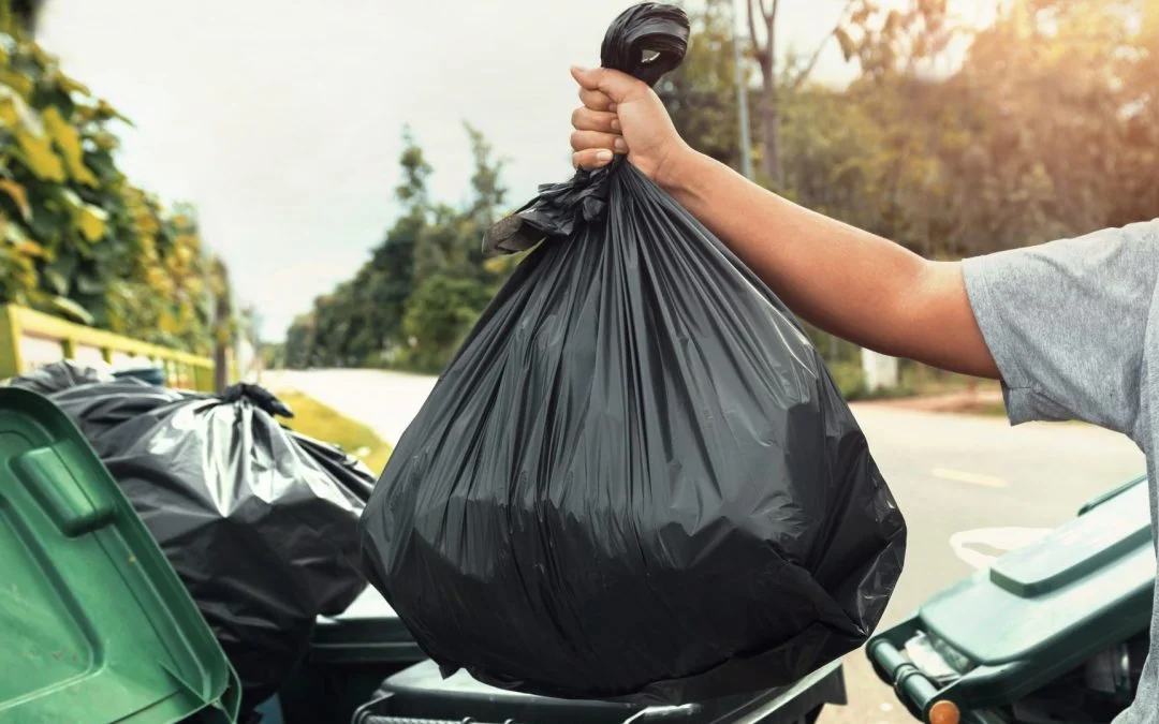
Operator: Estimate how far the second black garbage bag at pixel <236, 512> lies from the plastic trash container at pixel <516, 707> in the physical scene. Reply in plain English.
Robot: roughly 0.46 metres
